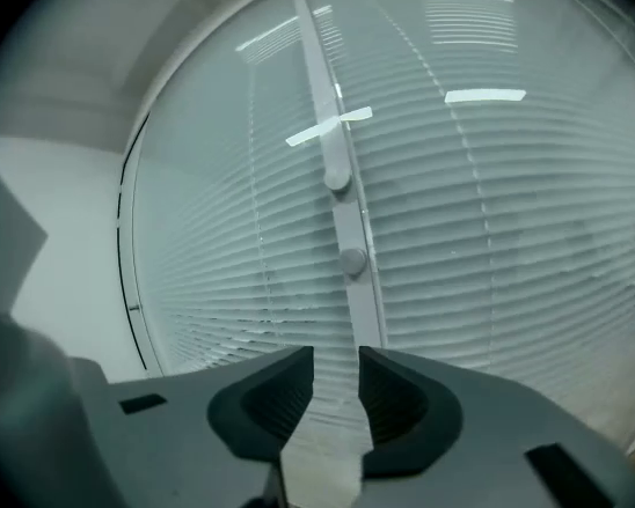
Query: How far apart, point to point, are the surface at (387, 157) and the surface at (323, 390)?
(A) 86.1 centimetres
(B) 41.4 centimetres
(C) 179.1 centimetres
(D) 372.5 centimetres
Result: B
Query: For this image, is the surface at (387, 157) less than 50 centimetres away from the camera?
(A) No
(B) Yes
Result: B
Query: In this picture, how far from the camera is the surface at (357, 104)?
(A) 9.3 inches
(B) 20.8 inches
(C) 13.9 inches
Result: A
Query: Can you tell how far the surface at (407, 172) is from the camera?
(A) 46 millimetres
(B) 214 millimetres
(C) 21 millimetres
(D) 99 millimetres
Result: B
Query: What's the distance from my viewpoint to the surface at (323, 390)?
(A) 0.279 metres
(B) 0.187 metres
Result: A
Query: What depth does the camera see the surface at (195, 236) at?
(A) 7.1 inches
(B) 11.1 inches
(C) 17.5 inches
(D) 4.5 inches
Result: C
